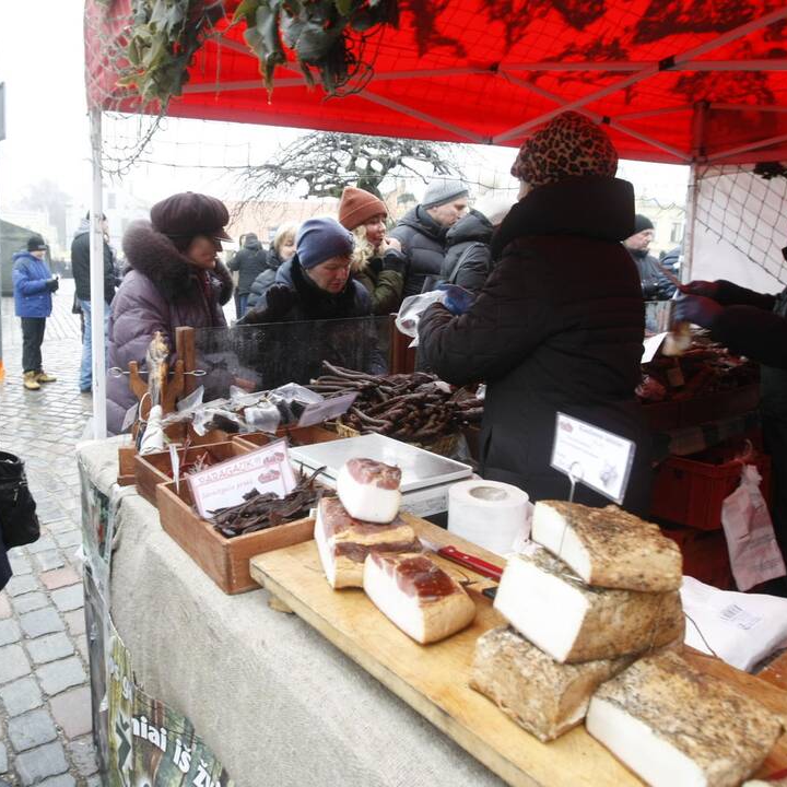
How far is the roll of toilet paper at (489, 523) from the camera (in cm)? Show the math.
Opposite edges: (447, 518), (530, 518)
Real size ≈ 20.7 cm
Size in the image = 530 - 447 = 83 px
Focal length ≈ 650 px
Distance = focal length × real size / size in the image = 650 × 20.7 / 83 = 162.1 cm
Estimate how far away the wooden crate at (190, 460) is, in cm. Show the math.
Opposite edges: (138, 494), (235, 437)
Real size ≈ 36.1 cm
Size in the image = √((235 - 138)² + (494 - 437)²) = 113 px
Distance = focal length × real size / size in the image = 650 × 36.1 / 113 = 207.7 cm
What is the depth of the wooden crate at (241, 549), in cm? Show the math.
Opposite edges: (156, 506), (313, 537)
Real size ≈ 38.0 cm
Size in the image = √((313 - 156)² + (537 - 506)²) = 160 px
Distance = focal length × real size / size in the image = 650 × 38.0 / 160 = 154.4 cm
